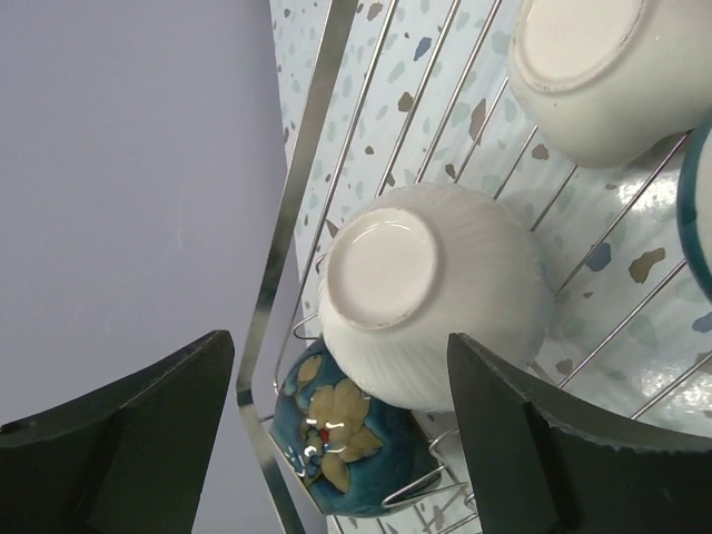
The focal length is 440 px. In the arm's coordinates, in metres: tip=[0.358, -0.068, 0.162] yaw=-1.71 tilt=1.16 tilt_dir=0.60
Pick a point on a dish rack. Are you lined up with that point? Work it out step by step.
Dish rack: at (673, 386)
Going straight down, the gripper lands at: (420, 328)
Offset right in the image ≈ 0.048 m
Offset up in the image ≈ -0.032 m
Image right, in the arm's axes = (cos(yaw), sin(yaw)) = (cos(-1.71), sin(-1.71)) = (-0.139, -0.990)
Image up, in the arm's axes = (-sin(yaw), cos(yaw)) = (0.990, -0.139)
Move = offset right × image right + offset up × image up = 0.048 × (-0.139, -0.990) + (-0.032) × (0.990, -0.139) = (-0.038, -0.043) m
Goal = tip + move = (0.358, -0.068) + (-0.038, -0.043) = (0.320, -0.111) m
Distance to move = √((-0.038)² + (-0.043)²) = 0.057 m
Lined up (within 0.02 m)? 0.057 ≥ 0.02, so no
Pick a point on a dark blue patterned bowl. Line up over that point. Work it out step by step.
Dark blue patterned bowl: at (354, 447)
Going straight down, the gripper lands at: (420, 328)
Offset right in the image ≈ -0.063 m
Offset up in the image ≈ -0.079 m
Image right, in the arm's axes = (cos(yaw), sin(yaw)) = (cos(-1.71), sin(-1.71)) = (-0.139, -0.990)
Image up, in the arm's axes = (-sin(yaw), cos(yaw)) = (0.990, -0.139)
Move = offset right × image right + offset up × image up = -0.063 × (-0.139, -0.990) + (-0.079) × (0.990, -0.139) = (-0.069, 0.073) m
Goal = tip + move = (0.358, -0.068) + (-0.069, 0.073) = (0.289, 0.005) m
Distance to move = √((-0.069)² + 0.073²) = 0.100 m
Lined up before the move (within 0.02 m)? 0.100 ≥ 0.02, so no
